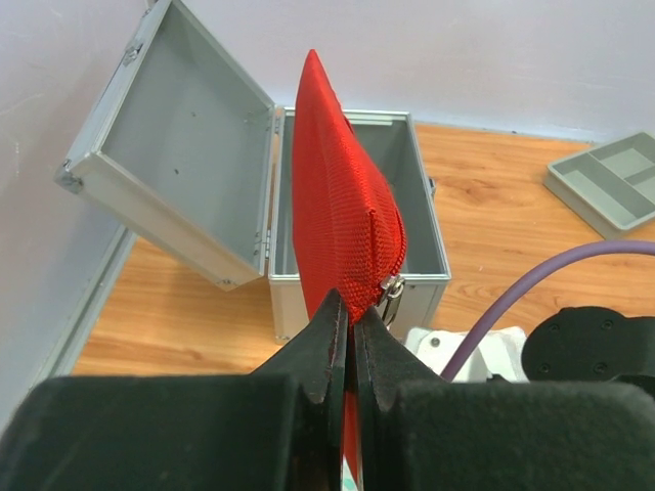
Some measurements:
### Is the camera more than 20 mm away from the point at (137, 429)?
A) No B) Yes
B

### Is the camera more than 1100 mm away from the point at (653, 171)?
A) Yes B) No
B

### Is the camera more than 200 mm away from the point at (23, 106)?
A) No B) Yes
B

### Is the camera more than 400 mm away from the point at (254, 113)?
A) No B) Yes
B

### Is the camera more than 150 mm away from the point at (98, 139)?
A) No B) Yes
B

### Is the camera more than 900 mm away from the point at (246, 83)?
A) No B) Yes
A

